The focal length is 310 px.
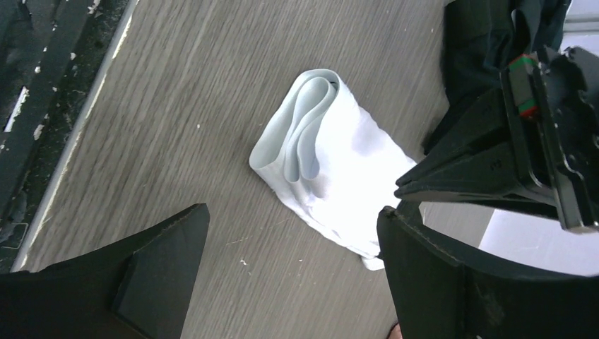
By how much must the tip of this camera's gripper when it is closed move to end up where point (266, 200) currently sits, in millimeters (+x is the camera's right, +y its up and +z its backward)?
(-17, -1, -57)

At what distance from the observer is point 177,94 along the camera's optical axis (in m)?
0.148

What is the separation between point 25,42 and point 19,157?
0.042 metres

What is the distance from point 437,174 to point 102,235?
0.170 metres

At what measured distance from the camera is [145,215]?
0.154m

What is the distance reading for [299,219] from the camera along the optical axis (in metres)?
0.233

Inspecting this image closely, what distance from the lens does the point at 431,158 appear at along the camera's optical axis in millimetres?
170

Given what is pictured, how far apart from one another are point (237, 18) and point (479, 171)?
0.460ft

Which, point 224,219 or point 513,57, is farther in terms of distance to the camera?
point 513,57

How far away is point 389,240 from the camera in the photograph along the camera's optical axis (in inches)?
5.02

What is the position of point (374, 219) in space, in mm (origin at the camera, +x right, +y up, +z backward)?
(70, -42, -275)

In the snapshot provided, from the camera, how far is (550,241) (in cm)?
56.8

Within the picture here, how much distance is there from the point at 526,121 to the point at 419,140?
200 millimetres

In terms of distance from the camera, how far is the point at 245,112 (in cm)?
17.6

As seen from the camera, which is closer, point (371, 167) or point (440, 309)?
point (440, 309)

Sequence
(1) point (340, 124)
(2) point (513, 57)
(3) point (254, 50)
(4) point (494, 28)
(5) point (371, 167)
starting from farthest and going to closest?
1. (2) point (513, 57)
2. (4) point (494, 28)
3. (5) point (371, 167)
4. (1) point (340, 124)
5. (3) point (254, 50)

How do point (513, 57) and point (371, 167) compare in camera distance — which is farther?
point (513, 57)

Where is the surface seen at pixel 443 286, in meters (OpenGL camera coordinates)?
(0.040, -0.031, -0.082)

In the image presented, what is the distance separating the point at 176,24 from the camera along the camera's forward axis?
0.457 feet

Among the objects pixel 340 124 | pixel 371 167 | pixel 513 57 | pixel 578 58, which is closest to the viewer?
pixel 578 58

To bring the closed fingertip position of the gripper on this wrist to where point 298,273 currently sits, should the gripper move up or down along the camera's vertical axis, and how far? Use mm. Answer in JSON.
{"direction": "down", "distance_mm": 64}

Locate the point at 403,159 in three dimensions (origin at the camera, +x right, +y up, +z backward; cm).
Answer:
(9.9, 1.2, -28.0)

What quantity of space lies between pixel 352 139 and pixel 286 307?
0.148 meters

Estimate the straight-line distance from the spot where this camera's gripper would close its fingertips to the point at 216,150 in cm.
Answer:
5.6

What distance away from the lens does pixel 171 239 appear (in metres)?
0.107

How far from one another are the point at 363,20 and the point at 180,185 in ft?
0.556

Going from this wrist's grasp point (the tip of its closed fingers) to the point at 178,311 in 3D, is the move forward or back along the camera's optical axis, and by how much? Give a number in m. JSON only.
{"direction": "back", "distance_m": 0.036}
